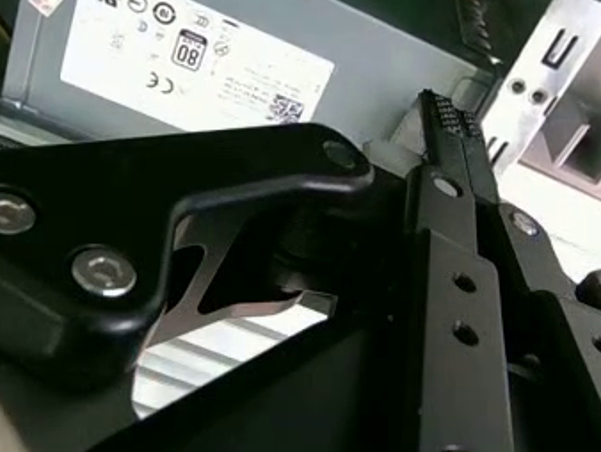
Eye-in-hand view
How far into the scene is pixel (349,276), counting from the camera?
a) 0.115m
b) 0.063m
a
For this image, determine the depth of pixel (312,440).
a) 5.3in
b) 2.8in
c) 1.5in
b
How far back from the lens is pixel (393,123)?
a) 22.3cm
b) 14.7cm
a
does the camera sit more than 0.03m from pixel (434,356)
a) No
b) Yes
b
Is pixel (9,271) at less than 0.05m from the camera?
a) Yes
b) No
b
